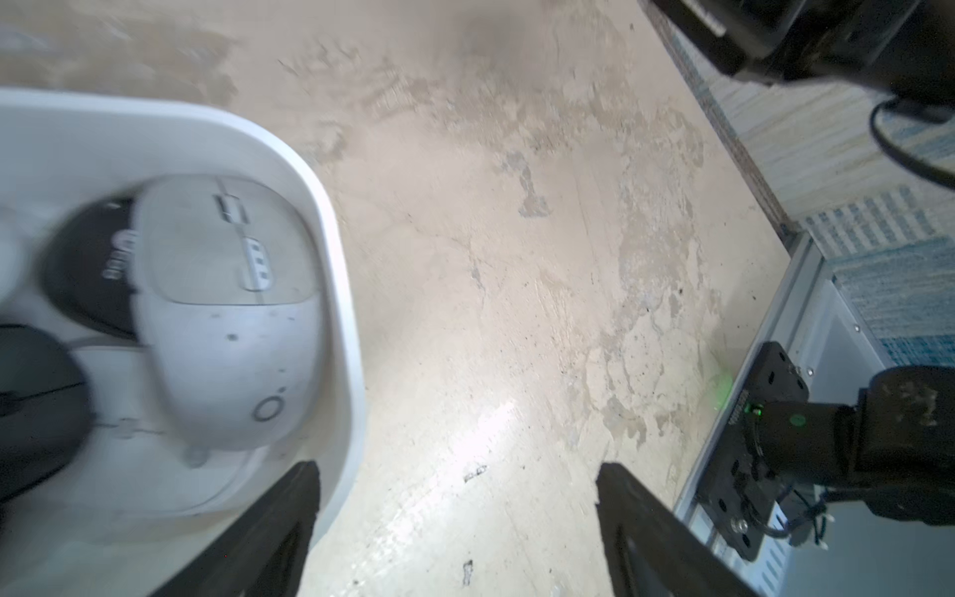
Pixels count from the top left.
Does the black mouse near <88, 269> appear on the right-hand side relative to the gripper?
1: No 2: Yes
1
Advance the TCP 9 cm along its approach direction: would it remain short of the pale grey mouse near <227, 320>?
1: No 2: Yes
1
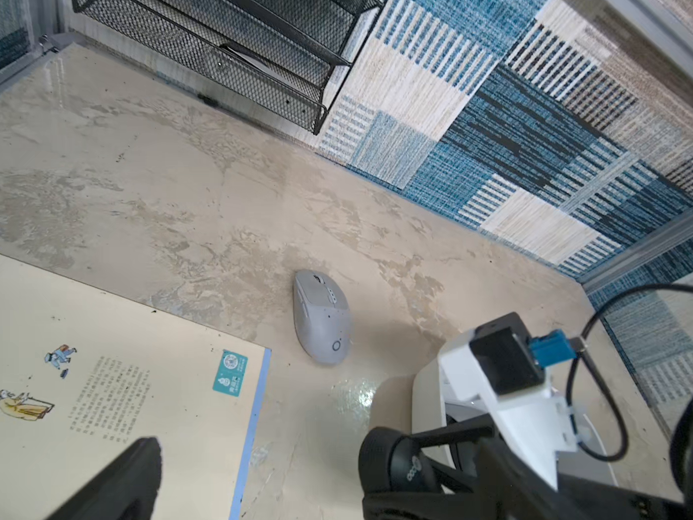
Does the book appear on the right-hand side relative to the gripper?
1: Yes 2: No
2
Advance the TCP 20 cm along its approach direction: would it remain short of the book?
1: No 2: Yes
1
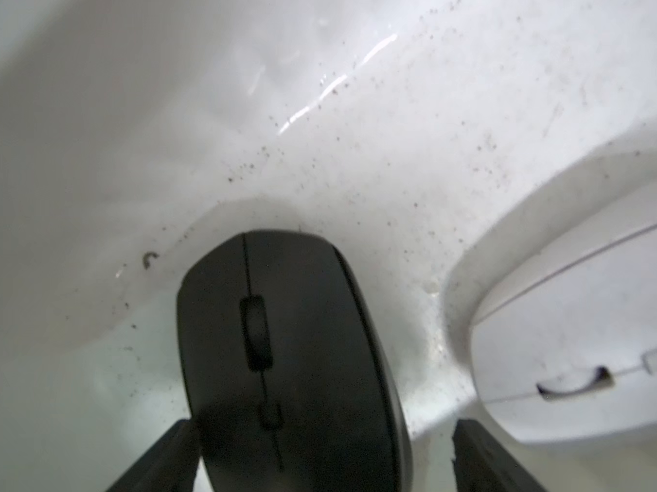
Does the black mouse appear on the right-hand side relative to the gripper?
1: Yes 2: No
2
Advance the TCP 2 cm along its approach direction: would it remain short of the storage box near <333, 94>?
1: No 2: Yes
2
